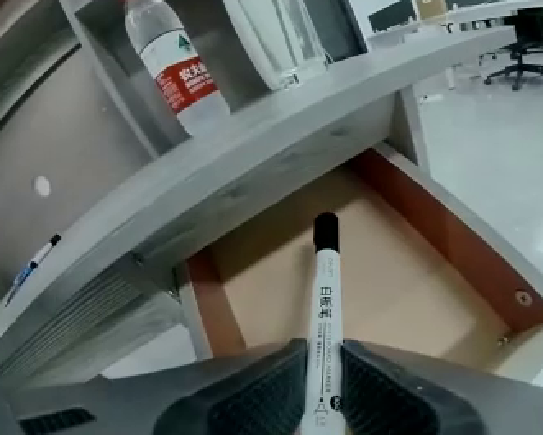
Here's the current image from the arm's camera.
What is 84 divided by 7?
It's 12.
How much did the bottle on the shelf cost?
Can't tell from the photo.
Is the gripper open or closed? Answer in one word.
Closed
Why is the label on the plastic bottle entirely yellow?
The bottle's label isn't yellow; it is mostly red and white.
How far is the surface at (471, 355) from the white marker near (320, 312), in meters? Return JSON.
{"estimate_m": 0.116}
